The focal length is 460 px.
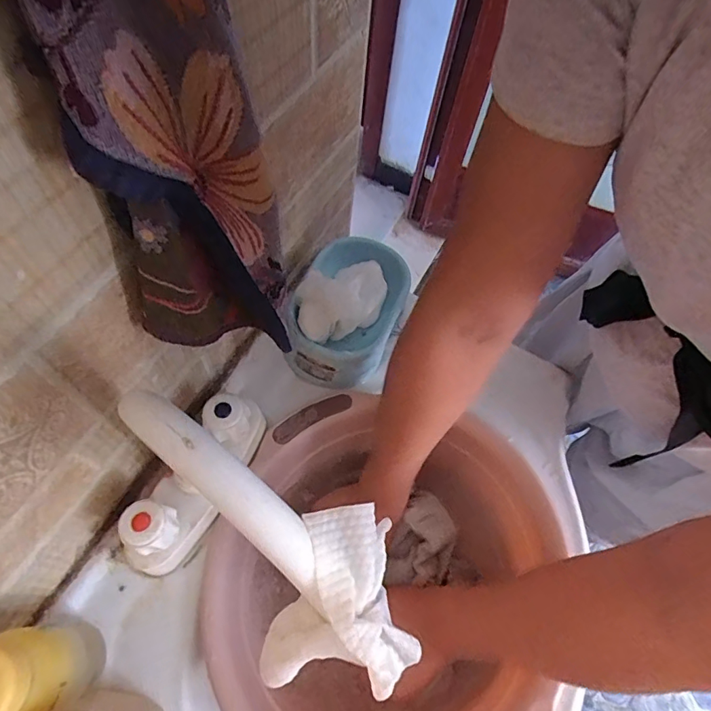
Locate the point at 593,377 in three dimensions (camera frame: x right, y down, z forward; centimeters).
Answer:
(24.9, 2.3, 48.2)

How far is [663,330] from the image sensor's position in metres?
0.371

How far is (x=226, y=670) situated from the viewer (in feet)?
1.196

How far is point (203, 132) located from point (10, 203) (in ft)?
0.289

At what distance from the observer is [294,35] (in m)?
0.324

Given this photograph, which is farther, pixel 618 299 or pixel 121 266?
pixel 618 299

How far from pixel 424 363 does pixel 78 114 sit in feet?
0.837

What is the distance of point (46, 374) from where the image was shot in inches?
10.43

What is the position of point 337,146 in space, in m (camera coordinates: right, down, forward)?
(-0.019, -0.219, 0.483)

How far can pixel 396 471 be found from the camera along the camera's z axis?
1.344ft

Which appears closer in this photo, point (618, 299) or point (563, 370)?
point (618, 299)

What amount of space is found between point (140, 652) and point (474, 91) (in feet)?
4.190

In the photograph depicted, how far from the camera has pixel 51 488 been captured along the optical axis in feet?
1.037

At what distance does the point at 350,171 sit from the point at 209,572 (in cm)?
44.8

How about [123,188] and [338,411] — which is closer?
[123,188]

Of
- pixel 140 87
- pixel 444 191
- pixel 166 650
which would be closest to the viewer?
pixel 140 87

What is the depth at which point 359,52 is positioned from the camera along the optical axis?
42.6 cm

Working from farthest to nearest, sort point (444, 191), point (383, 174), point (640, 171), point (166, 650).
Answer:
1. point (383, 174)
2. point (444, 191)
3. point (166, 650)
4. point (640, 171)

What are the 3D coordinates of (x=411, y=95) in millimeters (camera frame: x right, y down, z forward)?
(180, -834, 1477)

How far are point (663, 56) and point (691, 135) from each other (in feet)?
0.112

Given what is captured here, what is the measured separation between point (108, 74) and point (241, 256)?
4.99 inches

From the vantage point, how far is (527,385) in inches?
20.47

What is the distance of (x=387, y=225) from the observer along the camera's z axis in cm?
176.2
